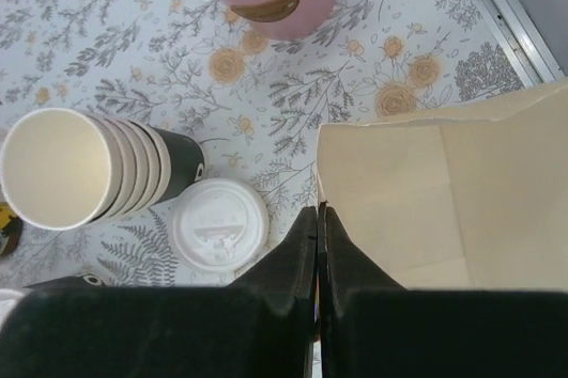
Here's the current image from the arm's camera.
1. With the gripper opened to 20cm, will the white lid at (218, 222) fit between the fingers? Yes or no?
yes
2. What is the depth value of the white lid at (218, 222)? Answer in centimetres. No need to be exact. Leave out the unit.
42
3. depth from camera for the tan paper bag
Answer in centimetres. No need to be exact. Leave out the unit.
37
